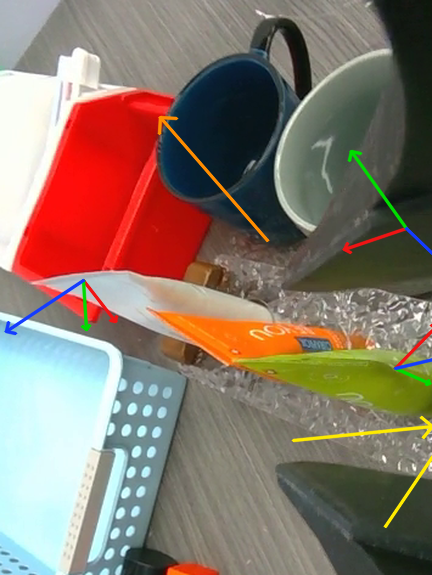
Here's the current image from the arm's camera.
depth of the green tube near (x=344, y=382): 18.2 centimeters
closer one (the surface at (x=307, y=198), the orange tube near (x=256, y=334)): The orange tube near (x=256, y=334)
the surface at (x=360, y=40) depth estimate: 38.2 centimeters
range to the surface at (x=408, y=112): 5.0 centimeters
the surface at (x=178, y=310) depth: 22.3 centimeters
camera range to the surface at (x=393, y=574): 6.5 centimeters
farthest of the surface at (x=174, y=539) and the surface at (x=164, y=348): The surface at (x=174, y=539)
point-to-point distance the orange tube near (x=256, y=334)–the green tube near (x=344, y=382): 4.7 centimeters
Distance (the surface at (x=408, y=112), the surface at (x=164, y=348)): 26.7 centimeters
